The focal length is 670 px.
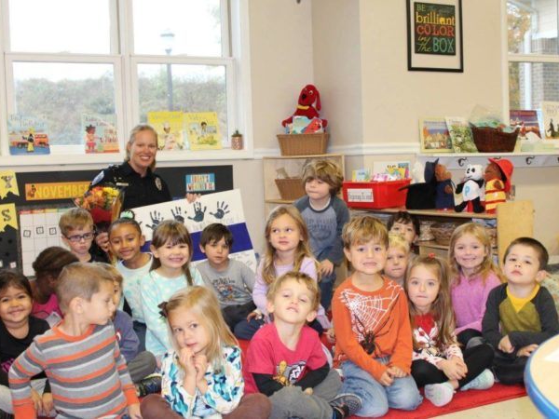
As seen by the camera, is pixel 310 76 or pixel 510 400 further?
pixel 310 76

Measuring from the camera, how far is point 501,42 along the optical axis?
5.10m

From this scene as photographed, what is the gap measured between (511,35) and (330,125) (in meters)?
1.68

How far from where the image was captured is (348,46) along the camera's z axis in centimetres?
472

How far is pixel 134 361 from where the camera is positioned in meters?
2.83

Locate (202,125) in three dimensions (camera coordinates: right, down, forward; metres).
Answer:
(-0.56, -0.61, 4.85)

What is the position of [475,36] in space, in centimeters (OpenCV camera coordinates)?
(146, -129, 500)

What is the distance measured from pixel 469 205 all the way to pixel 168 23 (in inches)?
97.9

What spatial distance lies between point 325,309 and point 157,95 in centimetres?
199

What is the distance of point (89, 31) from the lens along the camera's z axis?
15.1 feet

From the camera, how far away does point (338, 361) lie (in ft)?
9.13

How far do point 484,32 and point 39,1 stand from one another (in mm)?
3178

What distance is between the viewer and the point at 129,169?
392cm

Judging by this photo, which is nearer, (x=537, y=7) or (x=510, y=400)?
(x=510, y=400)

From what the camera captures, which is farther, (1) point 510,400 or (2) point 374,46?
(2) point 374,46

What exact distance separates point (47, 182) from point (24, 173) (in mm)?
151

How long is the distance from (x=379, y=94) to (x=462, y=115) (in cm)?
73

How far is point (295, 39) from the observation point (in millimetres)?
5067

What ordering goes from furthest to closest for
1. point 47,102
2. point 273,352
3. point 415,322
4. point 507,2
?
point 507,2 → point 47,102 → point 415,322 → point 273,352

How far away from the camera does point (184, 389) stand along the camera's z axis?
214 cm

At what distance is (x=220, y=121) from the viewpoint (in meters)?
5.01

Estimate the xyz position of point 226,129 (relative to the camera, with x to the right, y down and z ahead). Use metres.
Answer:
(-0.40, -0.60, 5.03)

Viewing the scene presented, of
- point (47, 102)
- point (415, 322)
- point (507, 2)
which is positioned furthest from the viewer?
point (507, 2)
